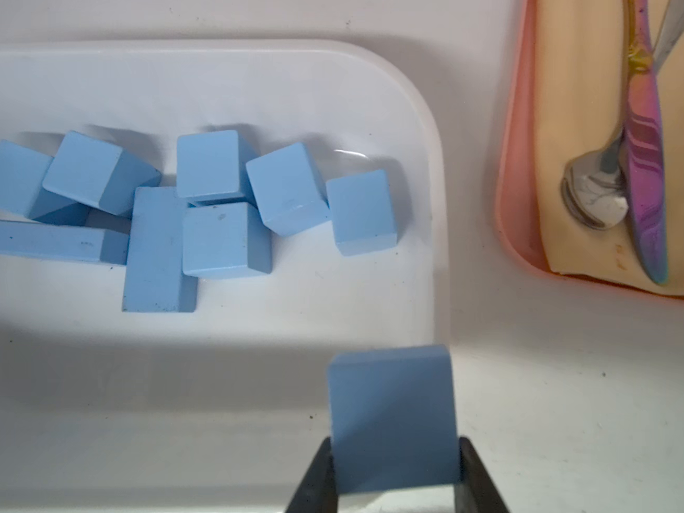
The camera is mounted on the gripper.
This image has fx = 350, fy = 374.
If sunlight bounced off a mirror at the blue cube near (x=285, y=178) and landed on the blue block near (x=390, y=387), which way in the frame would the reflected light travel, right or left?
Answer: right
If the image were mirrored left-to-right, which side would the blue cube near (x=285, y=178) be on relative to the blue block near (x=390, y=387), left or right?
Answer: right
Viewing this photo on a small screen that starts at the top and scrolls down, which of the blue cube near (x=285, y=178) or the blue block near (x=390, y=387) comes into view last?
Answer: the blue block
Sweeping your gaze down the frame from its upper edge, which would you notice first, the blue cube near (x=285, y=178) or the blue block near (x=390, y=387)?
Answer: the blue cube
